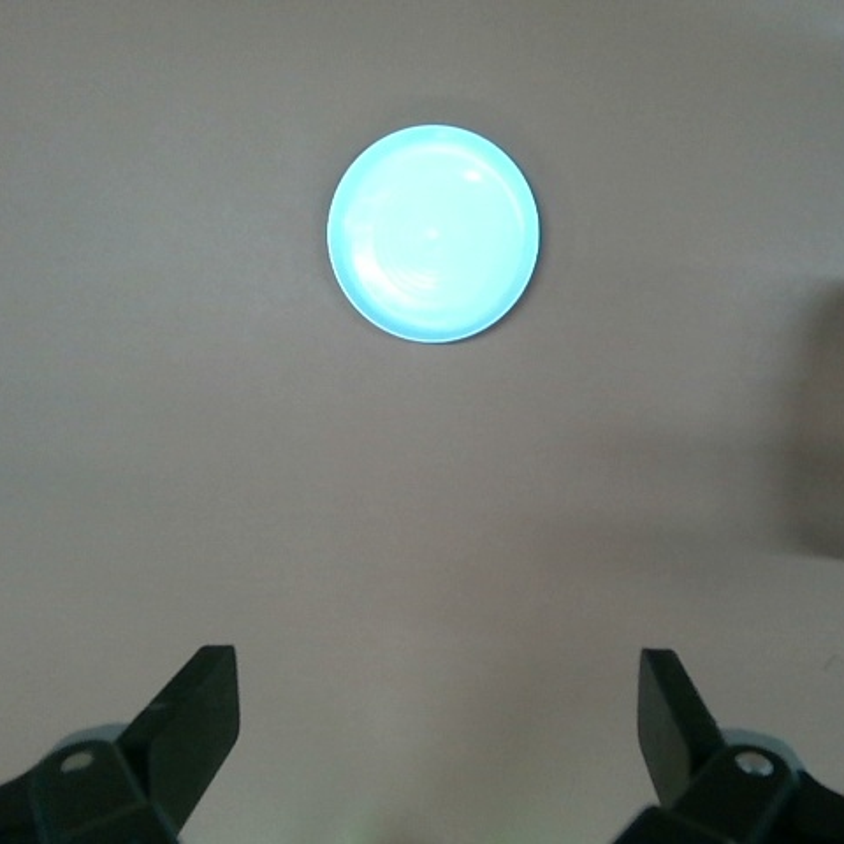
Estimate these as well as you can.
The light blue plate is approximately 0.186 meters in width.
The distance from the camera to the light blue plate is 0.607 meters.
